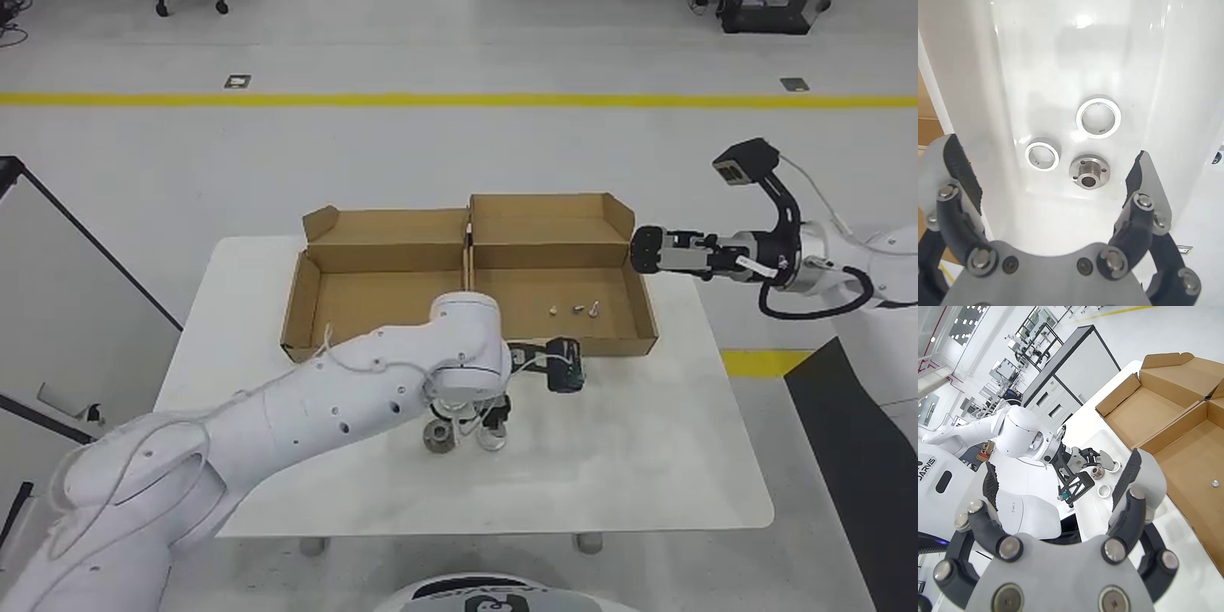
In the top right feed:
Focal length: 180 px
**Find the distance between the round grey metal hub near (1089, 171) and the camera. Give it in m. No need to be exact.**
~0.23 m.

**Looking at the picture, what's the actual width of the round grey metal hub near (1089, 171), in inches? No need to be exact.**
~2 in.

